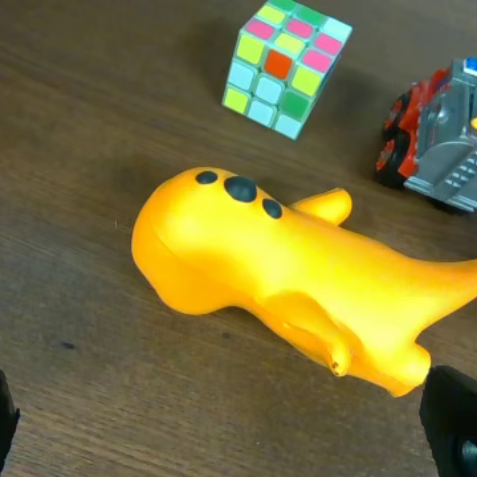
Scanning the photo bottom row first and moving up, which gets encountered earlier, the colourful cube near [286, 65] or the yellow toy animal near [288, 276]?
the yellow toy animal
To bring the camera into contact with one of the colourful cube near [286, 65] or the yellow toy animal near [288, 276], which needs more travel?
the colourful cube
Pushed sideways the short way to the frame's border, which border does the grey-and-red toy vehicle near [455, 133] hit, left or right?
right
Suppose the colourful cube near [286, 65] is moved to where the grey-and-red toy vehicle near [455, 133] now sits. Which way does it go in the image, right or left?
right
Which would a lidar pulse from the camera bounce back from sooner: the colourful cube near [286, 65] or the yellow toy animal near [288, 276]?
the yellow toy animal
